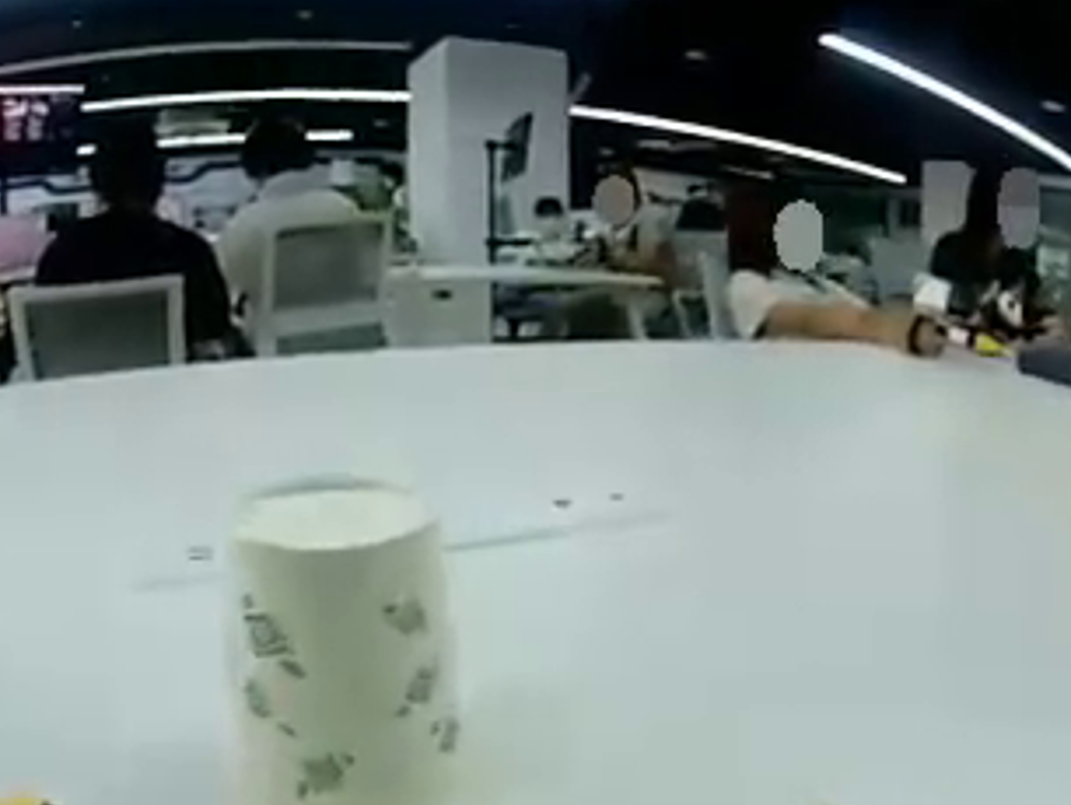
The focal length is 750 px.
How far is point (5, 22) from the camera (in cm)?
378.0
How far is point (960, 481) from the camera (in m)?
0.457
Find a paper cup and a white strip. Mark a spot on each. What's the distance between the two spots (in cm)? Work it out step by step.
Paper cup: pixel (348, 691), depth ≈ 16.5 cm
White strip: pixel (859, 47), depth ≈ 373.9 cm
Gap across the image ≈ 409.8 cm
Depth gap = 373.9 − 16.5 = 357.4 cm
Distance = √(gap across the image² + depth gap²) = √(409.8² + 357.4²) = 543.8 cm
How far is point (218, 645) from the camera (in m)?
0.273
